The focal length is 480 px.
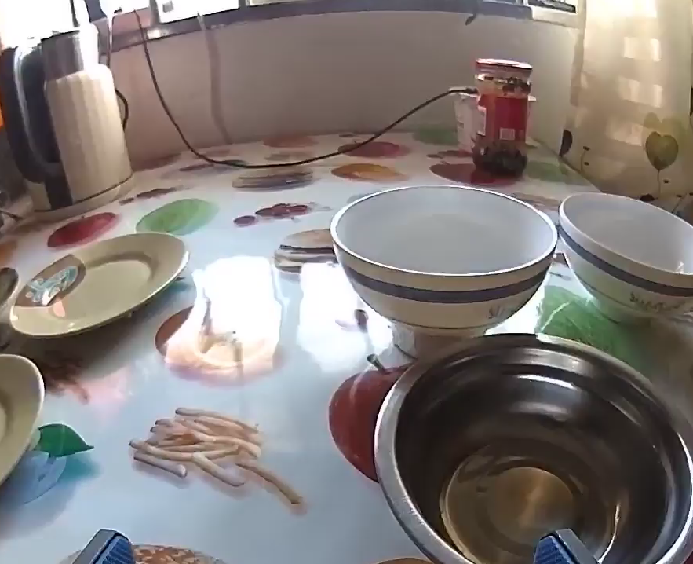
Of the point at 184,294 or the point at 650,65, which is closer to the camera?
the point at 184,294

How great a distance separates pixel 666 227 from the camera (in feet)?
0.954

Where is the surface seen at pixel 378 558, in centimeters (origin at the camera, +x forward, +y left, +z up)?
(15.7, -1.3, -10.1)

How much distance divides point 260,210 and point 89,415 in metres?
0.276

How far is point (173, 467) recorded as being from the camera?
199mm

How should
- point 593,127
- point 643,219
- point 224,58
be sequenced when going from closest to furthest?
point 643,219 → point 593,127 → point 224,58

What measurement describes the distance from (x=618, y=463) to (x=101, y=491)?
0.232 metres

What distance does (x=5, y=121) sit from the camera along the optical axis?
0.410 m

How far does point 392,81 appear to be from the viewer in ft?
2.319

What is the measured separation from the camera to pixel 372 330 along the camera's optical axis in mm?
283

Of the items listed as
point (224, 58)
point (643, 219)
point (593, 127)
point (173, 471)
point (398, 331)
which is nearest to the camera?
point (173, 471)

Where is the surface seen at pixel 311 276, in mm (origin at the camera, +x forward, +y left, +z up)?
(342, 24, 4)

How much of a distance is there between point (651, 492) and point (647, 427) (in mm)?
28

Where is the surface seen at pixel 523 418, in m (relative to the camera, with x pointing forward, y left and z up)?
(0.197, -0.079, -0.057)

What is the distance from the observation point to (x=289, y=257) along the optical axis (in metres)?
0.370

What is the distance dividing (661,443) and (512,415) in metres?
0.068

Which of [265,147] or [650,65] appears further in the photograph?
[265,147]

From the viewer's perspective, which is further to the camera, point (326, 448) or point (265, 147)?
point (265, 147)

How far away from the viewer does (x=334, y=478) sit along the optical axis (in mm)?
192

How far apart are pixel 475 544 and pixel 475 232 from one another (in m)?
0.166

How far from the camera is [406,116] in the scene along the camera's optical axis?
728 mm

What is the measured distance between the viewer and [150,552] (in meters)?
0.159

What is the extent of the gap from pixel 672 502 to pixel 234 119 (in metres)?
0.750
